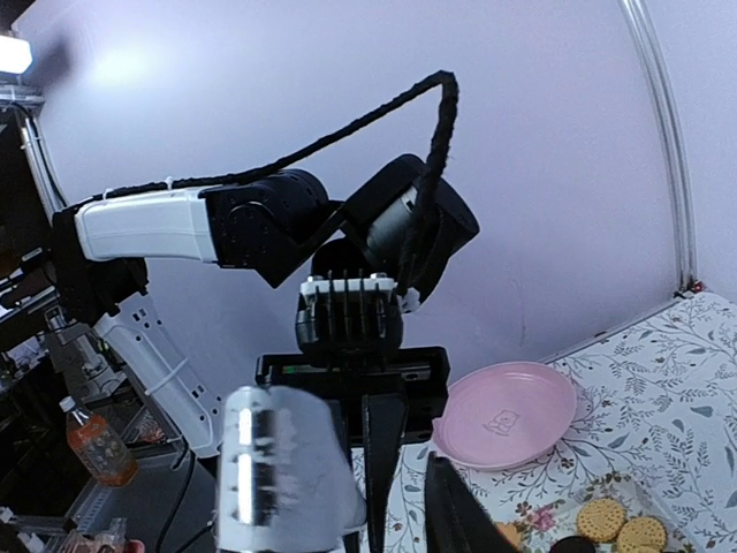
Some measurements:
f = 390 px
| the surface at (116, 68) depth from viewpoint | 47.6 centimeters |
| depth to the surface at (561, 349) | 62.3 centimeters |
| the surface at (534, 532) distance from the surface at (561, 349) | 38.0 centimeters |
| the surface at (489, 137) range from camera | 52.3 centimeters |
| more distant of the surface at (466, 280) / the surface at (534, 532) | The surface at (466, 280) |
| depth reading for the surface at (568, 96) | 50.0 centimeters |
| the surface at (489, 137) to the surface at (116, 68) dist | 59.2 centimeters |
